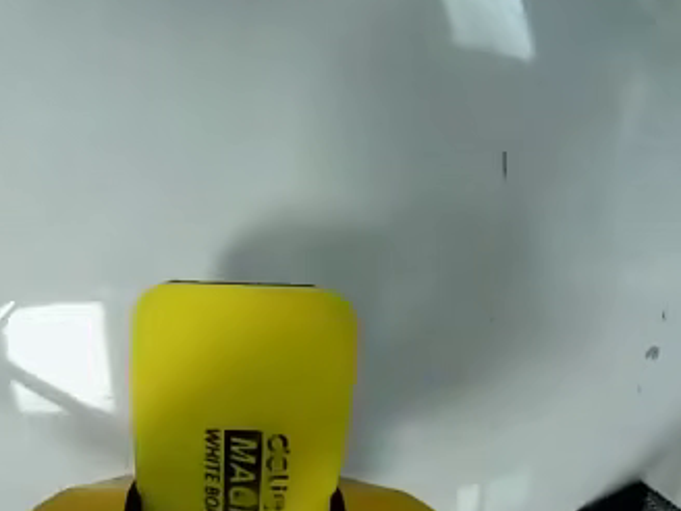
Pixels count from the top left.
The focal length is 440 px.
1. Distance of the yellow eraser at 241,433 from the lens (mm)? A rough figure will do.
The depth is 83 millimeters.
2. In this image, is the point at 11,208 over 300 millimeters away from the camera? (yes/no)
No.
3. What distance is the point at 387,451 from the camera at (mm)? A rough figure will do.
Maybe 161 millimeters.
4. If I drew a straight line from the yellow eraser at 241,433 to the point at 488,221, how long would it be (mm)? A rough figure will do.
roughly 126 millimeters
